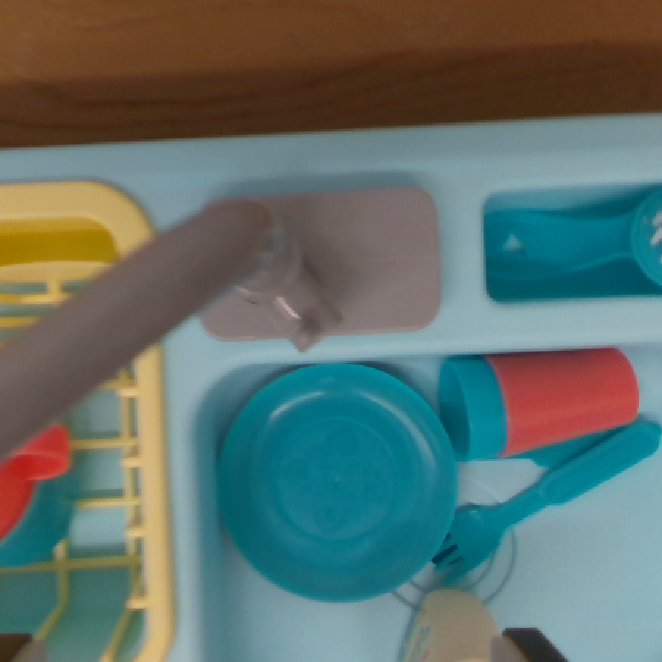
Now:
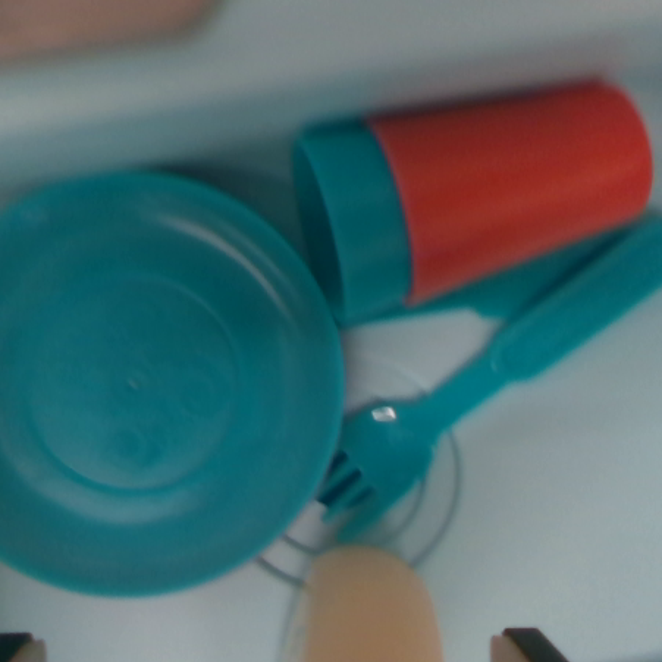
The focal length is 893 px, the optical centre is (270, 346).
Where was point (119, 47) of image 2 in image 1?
[384, 330]
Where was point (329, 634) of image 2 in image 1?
[445, 629]
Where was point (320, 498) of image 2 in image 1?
[432, 559]
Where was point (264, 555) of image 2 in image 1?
[398, 590]
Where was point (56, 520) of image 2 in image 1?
[286, 552]
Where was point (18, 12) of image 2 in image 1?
[352, 320]
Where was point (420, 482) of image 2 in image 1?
[491, 555]
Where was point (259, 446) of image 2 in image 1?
[404, 524]
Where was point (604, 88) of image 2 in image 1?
[615, 355]
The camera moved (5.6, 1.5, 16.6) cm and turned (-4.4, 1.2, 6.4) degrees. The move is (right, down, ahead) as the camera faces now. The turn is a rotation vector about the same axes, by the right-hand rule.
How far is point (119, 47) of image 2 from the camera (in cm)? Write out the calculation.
Same point in image 1: (384, 330)
Lens distortion: small
Without the rotation = (384, 330) rotated by (4.4, -1.2, -6.4) degrees = (359, 250)
Shift in x = 359 − 119 = 240 px
Pixels from centre = 359 − 270 = 89 px
Depth = (focal length × move right − pixels from centre × move ahead) ÷ shift = (893 × 5.6 − 89 × 16.6) ÷ 240 = (5000.8 − 1477.4) ÷ 240 = 3523.4 ÷ 240 = 14.7 cm
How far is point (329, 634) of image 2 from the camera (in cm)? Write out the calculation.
Same point in image 1: (445, 629)
Lens distortion: small
Without the rotation = (445, 629) rotated by (4.4, -1.2, -6.4) degrees = (448, 535)
Shift in x = 448 − 329 = 119 px
Pixels from centre = 448 − 270 = 178 px
Depth = (focal length × move right − pixels from centre × move ahead) ÷ shift = (893 × 5.6 − 178 × 16.6) ÷ 119 = (5000.8 − 2954.8) ÷ 119 = 2046 ÷ 119 = 17.2 cm
